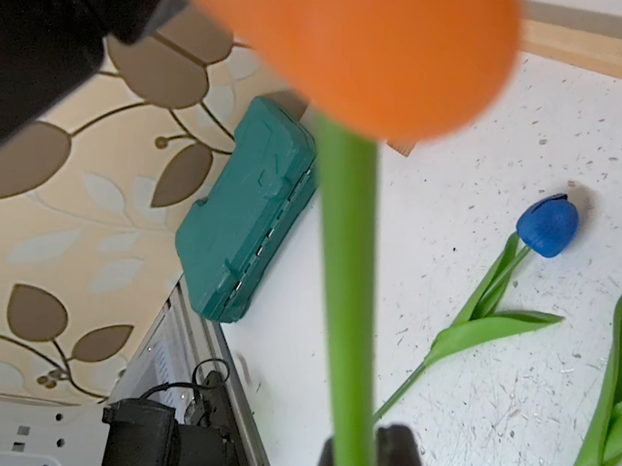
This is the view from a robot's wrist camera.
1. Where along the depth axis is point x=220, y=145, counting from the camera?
74.2 centimetres
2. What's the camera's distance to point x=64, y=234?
73.2 centimetres
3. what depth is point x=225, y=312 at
63.5 centimetres
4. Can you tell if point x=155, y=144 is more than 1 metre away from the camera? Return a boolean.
false
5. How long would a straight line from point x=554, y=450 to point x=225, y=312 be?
41.0 centimetres
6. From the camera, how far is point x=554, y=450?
31.3 centimetres
